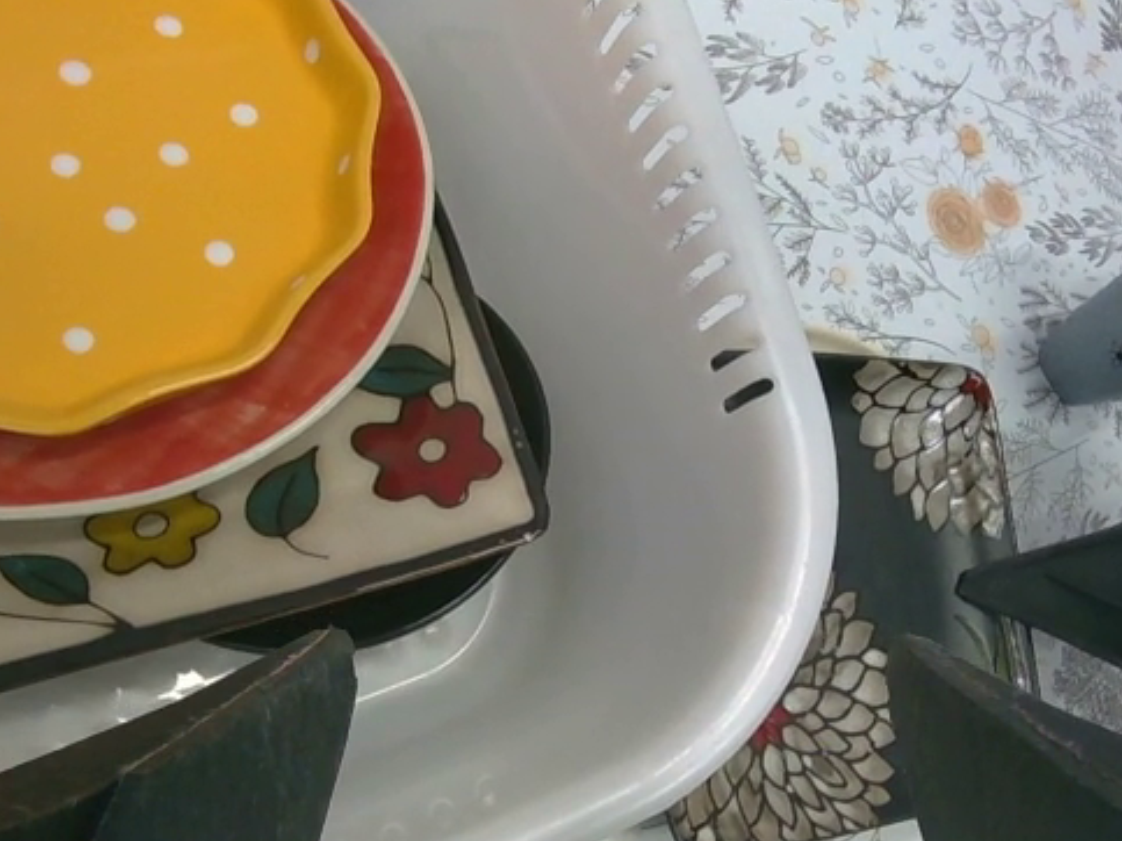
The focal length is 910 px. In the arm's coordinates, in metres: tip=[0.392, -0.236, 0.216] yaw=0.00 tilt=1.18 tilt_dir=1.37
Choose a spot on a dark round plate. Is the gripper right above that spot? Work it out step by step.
Dark round plate: at (379, 616)
Spot straight below the gripper: (384, 721)
Error right in the image ≈ -0.014 m
Error up in the image ≈ 0.027 m
Image right, in the arm's axes = (cos(yaw), sin(yaw)) = (cos(0.00), sin(0.00)) = (1.000, 0.000)
Image up, in the arm's axes = (-sin(yaw), cos(yaw)) = (0.000, 1.000)
Move = error right · image right + error up · image up = -0.014 · (1.000, 0.000) + 0.027 · (0.000, 1.000) = (-0.014, 0.027) m
Target = tip + move = (0.392, -0.236) + (-0.014, 0.027) = (0.378, -0.209) m
Distance to move = √((-0.014)² + 0.027²) = 0.030 m
Lined up (within 0.02 m)? 0.030 ≥ 0.02, so no
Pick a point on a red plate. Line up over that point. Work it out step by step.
Red plate: at (189, 442)
Spot straight below the gripper: (384, 721)
Error right in the image ≈ -0.070 m
Error up in the image ≈ 0.066 m
Image right, in the arm's axes = (cos(yaw), sin(yaw)) = (cos(0.00), sin(0.00)) = (1.000, 0.000)
Image up, in the arm's axes = (-sin(yaw), cos(yaw)) = (0.000, 1.000)
Move = error right · image right + error up · image up = -0.070 · (1.000, 0.000) + 0.066 · (0.000, 1.000) = (-0.070, 0.066) m
Target = tip + move = (0.392, -0.236) + (-0.070, 0.066) = (0.322, -0.170) m
Distance to move = √((-0.070)² + 0.066²) = 0.096 m
Lined up before moving (within 0.02 m)? 0.096 ≥ 0.02, so no
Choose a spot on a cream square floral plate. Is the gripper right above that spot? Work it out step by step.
Cream square floral plate: at (416, 479)
Spot straight below the gripper: (384, 721)
Error right in the image ≈ -0.008 m, after correcting for the viewing angle (in raw pixels, the point is right of the landing spot)
Error up in the image ≈ 0.068 m
Image right, in the arm's axes = (cos(yaw), sin(yaw)) = (cos(0.00), sin(0.00)) = (1.000, 0.000)
Image up, in the arm's axes = (-sin(yaw), cos(yaw)) = (0.000, 1.000)
Move = error right · image right + error up · image up = -0.008 · (1.000, 0.000) + 0.068 · (0.000, 1.000) = (-0.008, 0.068) m
Target = tip + move = (0.392, -0.236) + (-0.008, 0.068) = (0.384, -0.168) m
Distance to move = √((-0.008)² + 0.068²) = 0.068 m
Lined up (within 0.02 m)? 0.068 ≥ 0.02, so no
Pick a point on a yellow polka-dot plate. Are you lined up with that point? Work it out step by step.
Yellow polka-dot plate: at (138, 159)
Spot straight below the gripper: (384, 721)
Error right in the image ≈ -0.094 m
Error up in the image ≈ 0.151 m
Image right, in the arm's axes = (cos(yaw), sin(yaw)) = (cos(0.00), sin(0.00)) = (1.000, 0.000)
Image up, in the arm's axes = (-sin(yaw), cos(yaw)) = (0.000, 1.000)
Move = error right · image right + error up · image up = -0.094 · (1.000, 0.000) + 0.151 · (0.000, 1.000) = (-0.094, 0.151) m
Target = tip + move = (0.392, -0.236) + (-0.094, 0.151) = (0.298, -0.085) m
Distance to move = √((-0.094)² + 0.151²) = 0.178 m
Lined up (within 0.02 m)? 0.178 ≥ 0.02, so no
